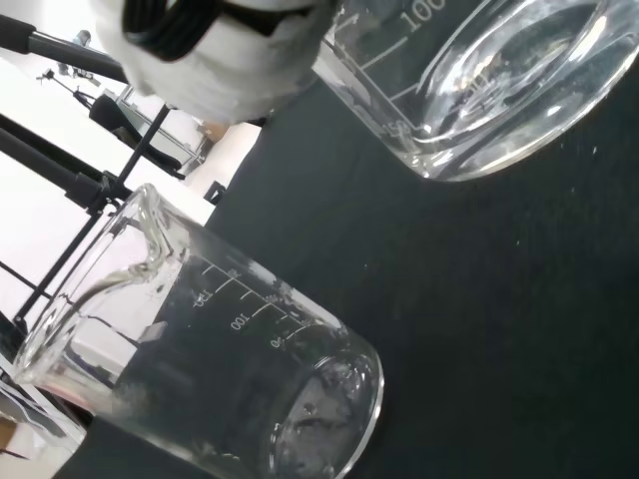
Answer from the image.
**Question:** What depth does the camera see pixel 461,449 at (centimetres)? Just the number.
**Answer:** 15.9

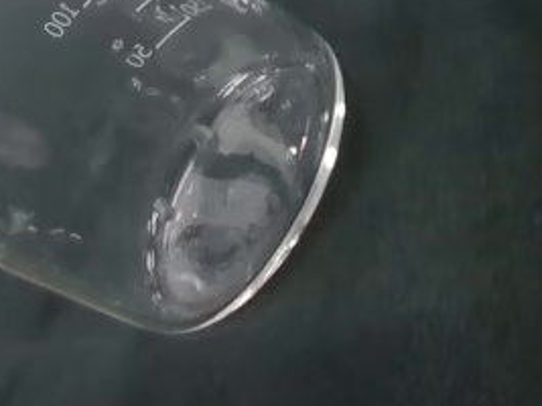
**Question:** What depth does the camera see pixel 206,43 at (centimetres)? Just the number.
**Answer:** 20.4

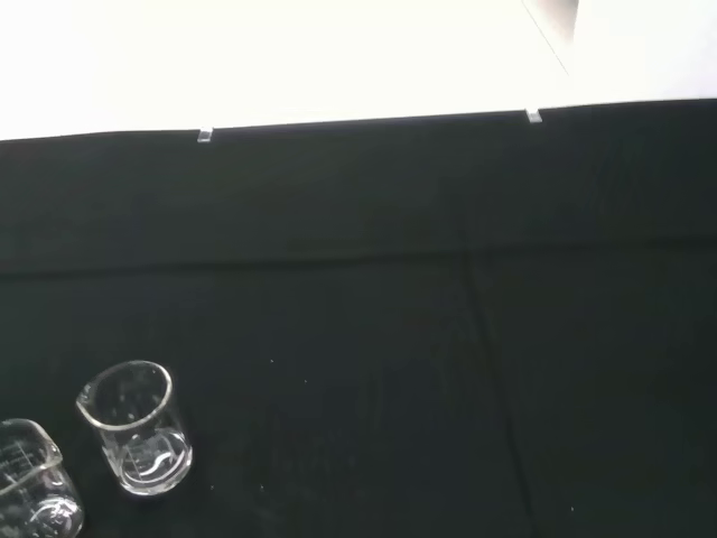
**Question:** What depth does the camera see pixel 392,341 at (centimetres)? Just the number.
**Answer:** 70.1

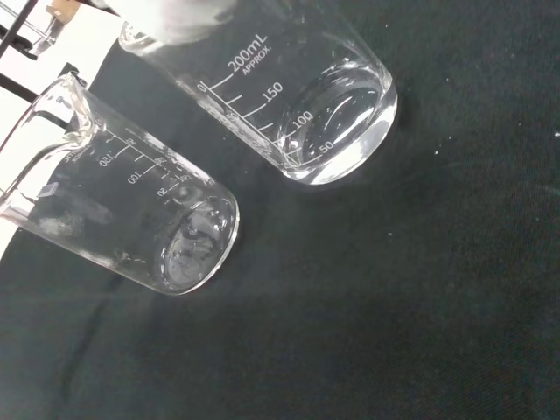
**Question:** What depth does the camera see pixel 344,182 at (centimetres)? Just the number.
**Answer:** 22.6

